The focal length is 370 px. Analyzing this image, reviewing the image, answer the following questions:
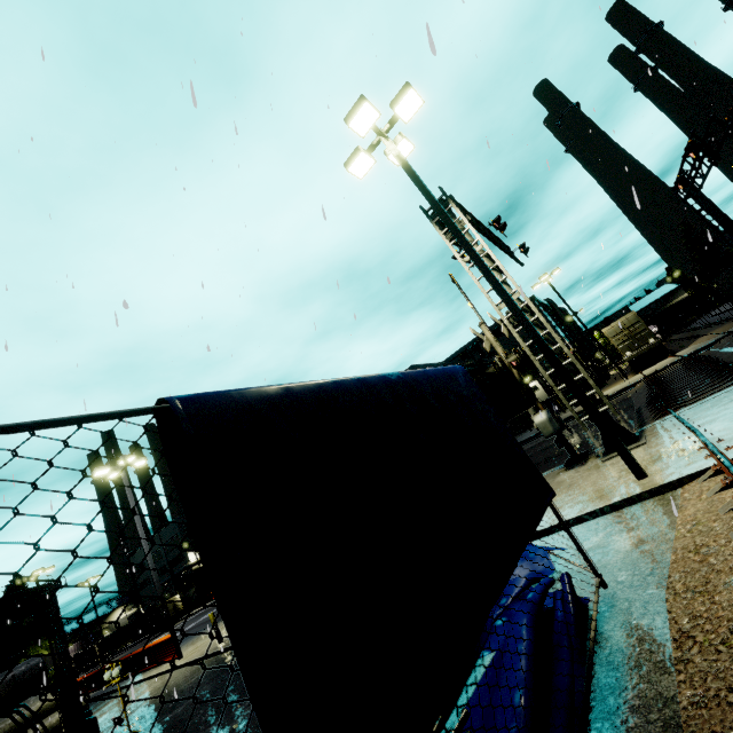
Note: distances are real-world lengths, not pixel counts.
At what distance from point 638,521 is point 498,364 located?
652 cm

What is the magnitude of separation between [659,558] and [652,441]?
5337mm

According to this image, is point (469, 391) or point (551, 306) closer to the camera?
point (469, 391)

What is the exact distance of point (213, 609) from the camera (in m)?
40.8

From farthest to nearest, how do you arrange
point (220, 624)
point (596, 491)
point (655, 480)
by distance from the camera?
point (220, 624) → point (596, 491) → point (655, 480)

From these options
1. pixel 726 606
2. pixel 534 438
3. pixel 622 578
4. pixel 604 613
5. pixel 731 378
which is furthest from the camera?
pixel 534 438

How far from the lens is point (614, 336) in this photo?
28.8 meters

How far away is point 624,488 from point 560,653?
4.45 meters

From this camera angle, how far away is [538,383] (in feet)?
141

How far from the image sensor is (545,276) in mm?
28812

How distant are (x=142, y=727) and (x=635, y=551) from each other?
13.1m

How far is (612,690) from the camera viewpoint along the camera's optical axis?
3041 millimetres

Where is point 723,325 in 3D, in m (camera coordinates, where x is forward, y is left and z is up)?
(25.80, -25.11, 2.86)

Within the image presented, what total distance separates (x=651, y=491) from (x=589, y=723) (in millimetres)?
4458

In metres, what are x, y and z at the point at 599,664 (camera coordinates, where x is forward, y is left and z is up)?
(3.37, -2.14, -2.74)

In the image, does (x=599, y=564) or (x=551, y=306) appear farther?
(x=551, y=306)

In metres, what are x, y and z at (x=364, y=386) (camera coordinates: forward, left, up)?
(3.02, 0.01, -0.17)

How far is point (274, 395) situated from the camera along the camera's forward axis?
2.26m

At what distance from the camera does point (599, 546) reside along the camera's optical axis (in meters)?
5.50

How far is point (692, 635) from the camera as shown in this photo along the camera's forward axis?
306 centimetres

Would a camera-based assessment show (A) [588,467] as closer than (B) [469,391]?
No

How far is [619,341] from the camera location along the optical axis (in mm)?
28641

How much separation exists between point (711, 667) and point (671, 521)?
2.92 m
